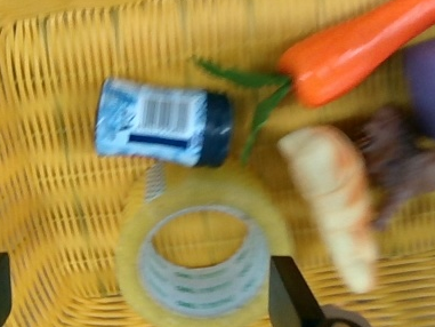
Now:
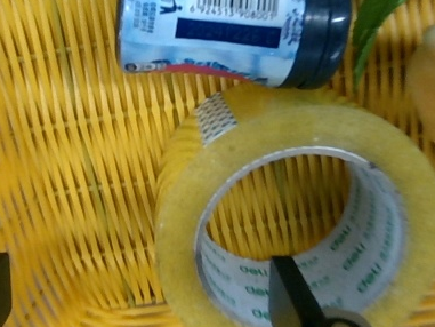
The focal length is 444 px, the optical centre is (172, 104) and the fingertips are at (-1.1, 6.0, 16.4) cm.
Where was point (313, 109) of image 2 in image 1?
[210, 184]
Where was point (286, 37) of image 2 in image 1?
[193, 143]
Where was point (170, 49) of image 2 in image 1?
[125, 148]
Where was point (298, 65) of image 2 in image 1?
[202, 157]
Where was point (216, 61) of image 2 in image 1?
[153, 154]
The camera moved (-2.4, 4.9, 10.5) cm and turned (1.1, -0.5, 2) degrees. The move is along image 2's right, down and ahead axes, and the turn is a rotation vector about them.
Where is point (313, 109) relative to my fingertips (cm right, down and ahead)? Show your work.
In image 1: (210, 184)
Lens distortion: small
Corrected for the turn = (210, 184) rotated by (-1.1, 0.5, -2) degrees = (217, 191)
Disparity in x = 217 - 313 = -96 px
Pixels from centre = 217 - 172 = 45 px
Depth = (focal length × move right - pixels from centre × move ahead) / disparity = (444 × (-2.4) - 45 × 10.5) / (-96) = (-1065.6 - 472.5) / (-96) = -1538.1 / (-96) = 16.0 cm
Right of the camera = (x - centre x) × depth / focal length = (313 - 172) × 16.0 / 444 = 5.1 cm
Down from the camera = (y - centre y) × depth / focal length = (109 - 104) × 16.0 / 444 = 0.2 cm
Offset = (right, down, depth) - fingertips = (5.1, 0.2, 16.0) - (-1.1, 6.0, 16.4) = (6.2, -5.8, -0.4) cm
Would closing now pinch that exact spot? no
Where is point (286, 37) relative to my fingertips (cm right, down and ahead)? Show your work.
In image 1: (193, 143)
Lens distortion: small
Corrected for the turn = (193, 143) rotated by (-1.1, 0.5, -2) degrees = (198, 151)
Disparity in y = 151 - 37 = 114 px
Pixels from centre = 151 - 104 = 47 px
Depth = (focal length × move down - pixels from centre × move ahead) / disparity = (444 × 4.9 - 47 × 10.5) / 114 = (2175.6 - 493.5) / 114 = 1682.1 / 114 = 14.8 cm
Right of the camera = (x - centre x) × depth / focal length = (286 - 172) × 14.8 / 444 = 3.8 cm
Down from the camera = (y - centre y) × depth / focal length = (37 - 104) × 14.8 / 444 = -2.2 cm
Offset = (right, down, depth) - fingertips = (3.8, -2.2, 14.8) - (-1.1, 6.0, 16.4) = (4.9, -8.2, -1.6) cm
Would closing now pinch that exact spot? no
